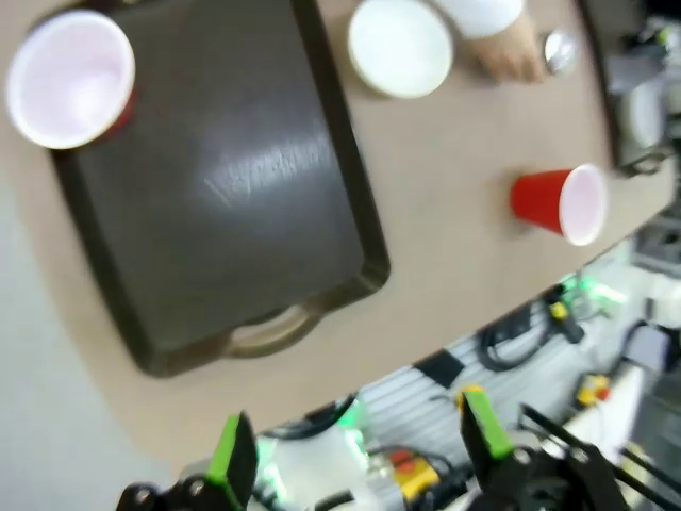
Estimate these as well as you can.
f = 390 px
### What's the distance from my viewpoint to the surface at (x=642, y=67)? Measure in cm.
around 57 cm

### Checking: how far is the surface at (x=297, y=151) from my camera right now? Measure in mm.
around 373 mm

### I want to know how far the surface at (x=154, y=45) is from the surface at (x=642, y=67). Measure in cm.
around 89 cm

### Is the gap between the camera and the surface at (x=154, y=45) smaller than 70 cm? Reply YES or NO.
YES

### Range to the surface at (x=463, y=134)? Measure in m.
around 0.44 m

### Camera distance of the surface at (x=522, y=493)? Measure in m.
around 0.07 m

